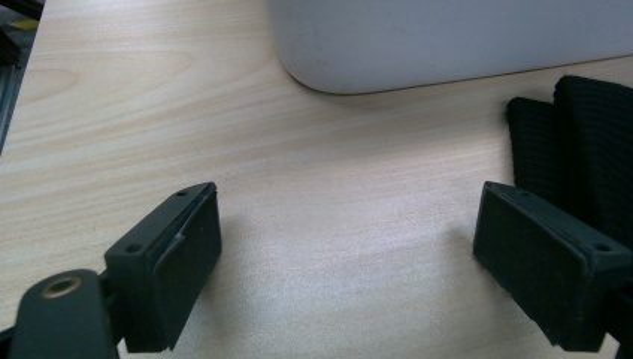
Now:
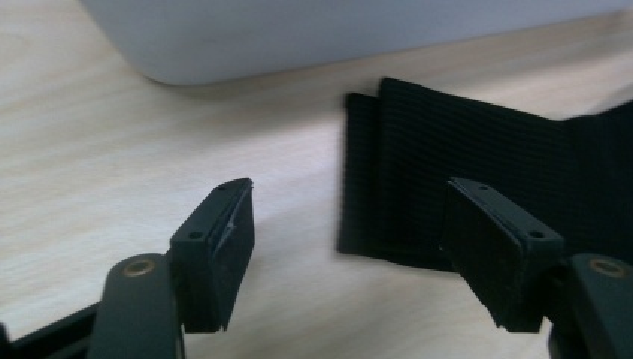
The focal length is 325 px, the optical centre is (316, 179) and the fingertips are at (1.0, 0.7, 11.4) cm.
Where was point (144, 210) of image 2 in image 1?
[299, 222]
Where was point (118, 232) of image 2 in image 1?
[271, 245]
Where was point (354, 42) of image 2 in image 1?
[532, 46]
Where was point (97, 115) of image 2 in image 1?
[252, 122]
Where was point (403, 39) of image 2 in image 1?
[584, 48]
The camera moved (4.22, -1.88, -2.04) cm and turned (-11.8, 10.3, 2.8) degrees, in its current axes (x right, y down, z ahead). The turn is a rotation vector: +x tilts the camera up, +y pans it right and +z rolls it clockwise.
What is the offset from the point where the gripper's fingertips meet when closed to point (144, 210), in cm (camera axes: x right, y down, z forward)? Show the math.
Same point in image 1: (299, 222)
Lens distortion: small
Without the rotation = (299, 222) rotated by (11.8, -10.3, -2.8) degrees = (240, 157)
Shift in x = 240 - 144 = 96 px
Pixels from centre = 240 - 316 = -76 px
Depth = (focal length × move right - pixels from centre × move ahead) / shift = (325 × 4.22 - (-76) × (-2.04)) / 96 = (1371.5 - 155.04) / 96 = 1216.46 / 96 = 12.7 cm
Right of the camera = (x - centre x) × depth / focal length = (144 - 316) × 12.7 / 325 = -6.7 cm
Down from the camera = (y - centre y) × depth / focal length = (210 - 179) × 12.7 / 325 = 1.2 cm
Offset = (right, down, depth) - fingertips = (-6.7, 1.2, 12.7) - (1.0, 0.7, 11.4) = (-7.7, 0.5, 1.3) cm
Between the fingers? no
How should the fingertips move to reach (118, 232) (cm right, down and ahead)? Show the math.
Same point in image 1: (271, 245)
Lens distortion: small
Without the rotation = (271, 245) rotated by (11.8, -10.3, -2.8) degrees = (212, 182)
Shift in x = 212 - 118 = 94 px
Pixels from centre = 212 - 316 = -104 px
Depth = (focal length × move right - pixels from centre × move ahead) / shift = (325 × 4.22 - (-104) × (-2.04)) / 94 = (1371.5 - 212.16) / 94 = 1159.34 / 94 = 12.3 cm
Right of the camera = (x - centre x) × depth / focal length = (118 - 316) × 12.3 / 325 = -7.5 cm
Down from the camera = (y - centre y) × depth / focal length = (232 - 179) × 12.3 / 325 = 2.0 cm
Offset = (right, down, depth) - fingertips = (-7.5, 2.0, 12.3) - (1.0, 0.7, 11.4) = (-8.5, 1.3, 0.9) cm
Between the fingers? no
